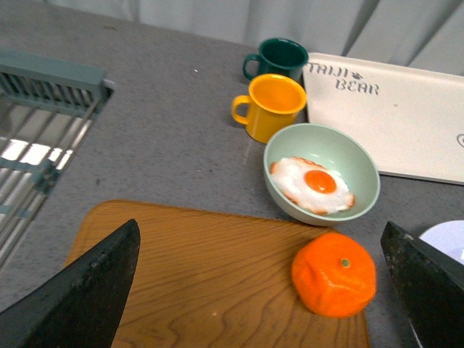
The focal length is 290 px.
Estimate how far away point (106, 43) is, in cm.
51.6
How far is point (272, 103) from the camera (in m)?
0.413
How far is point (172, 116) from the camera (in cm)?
42.6
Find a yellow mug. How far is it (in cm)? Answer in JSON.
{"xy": [276, 99], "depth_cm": 41.0}
